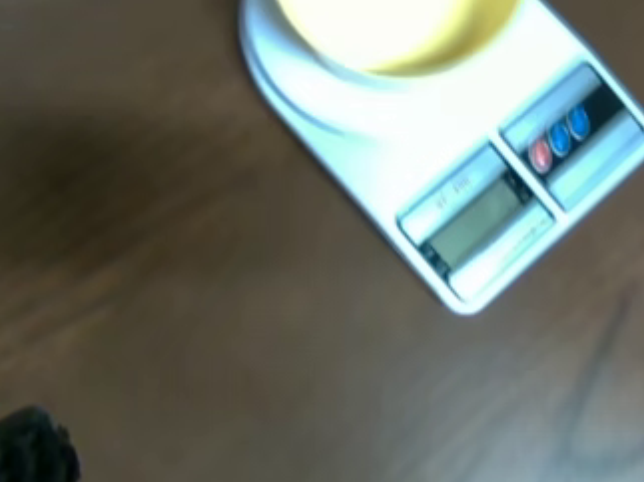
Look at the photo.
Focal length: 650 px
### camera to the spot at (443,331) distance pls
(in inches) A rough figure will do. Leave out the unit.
13

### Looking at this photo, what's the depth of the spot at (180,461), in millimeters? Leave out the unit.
328

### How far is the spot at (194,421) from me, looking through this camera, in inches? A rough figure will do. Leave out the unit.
13

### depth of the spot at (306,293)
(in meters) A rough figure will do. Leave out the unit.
0.34

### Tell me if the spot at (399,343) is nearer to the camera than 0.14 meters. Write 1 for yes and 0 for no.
0

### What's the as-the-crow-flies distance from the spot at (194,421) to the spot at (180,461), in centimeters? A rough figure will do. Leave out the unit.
2

